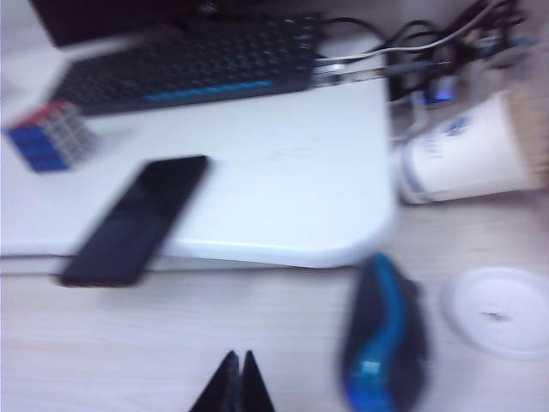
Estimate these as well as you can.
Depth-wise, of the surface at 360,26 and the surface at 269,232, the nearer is the surface at 269,232.
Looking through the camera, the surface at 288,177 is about 322 millimetres away.
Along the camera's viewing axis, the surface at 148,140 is 454 millimetres out.
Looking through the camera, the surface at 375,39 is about 548 millimetres away.
